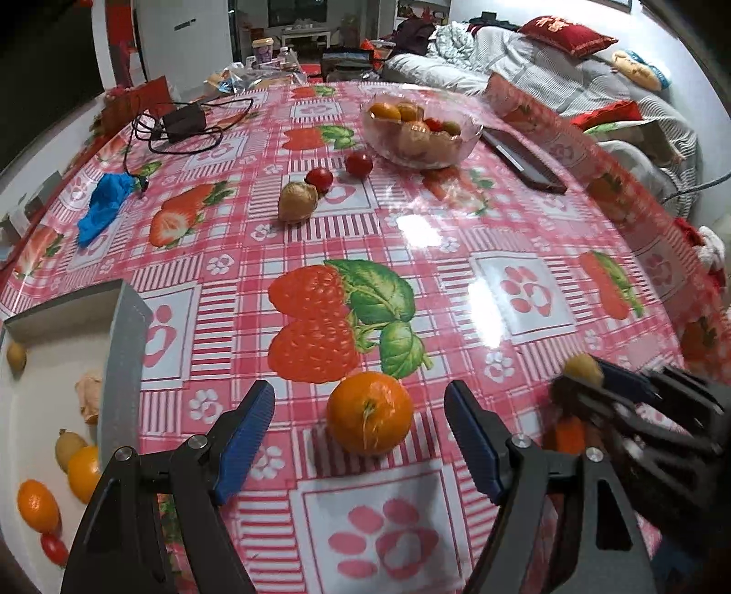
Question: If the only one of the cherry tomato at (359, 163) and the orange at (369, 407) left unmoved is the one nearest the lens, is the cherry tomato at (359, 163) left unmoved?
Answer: No

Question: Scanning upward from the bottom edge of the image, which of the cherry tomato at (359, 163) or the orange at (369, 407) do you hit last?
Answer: The cherry tomato

